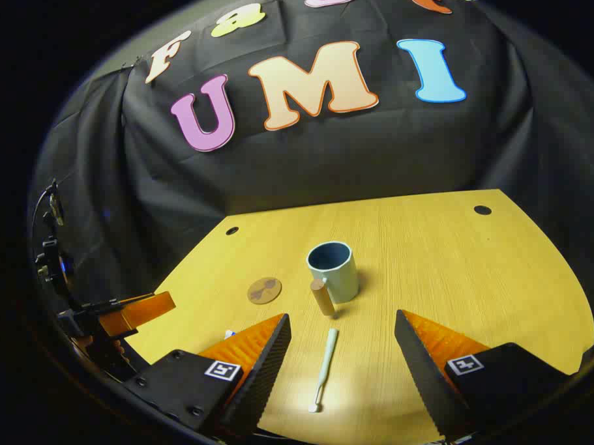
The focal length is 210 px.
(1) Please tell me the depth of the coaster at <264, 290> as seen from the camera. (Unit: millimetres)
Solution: ~426 millimetres
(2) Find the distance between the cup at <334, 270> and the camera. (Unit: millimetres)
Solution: ~290 millimetres
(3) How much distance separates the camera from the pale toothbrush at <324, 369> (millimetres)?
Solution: ~223 millimetres
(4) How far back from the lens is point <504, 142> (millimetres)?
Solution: ~374 millimetres
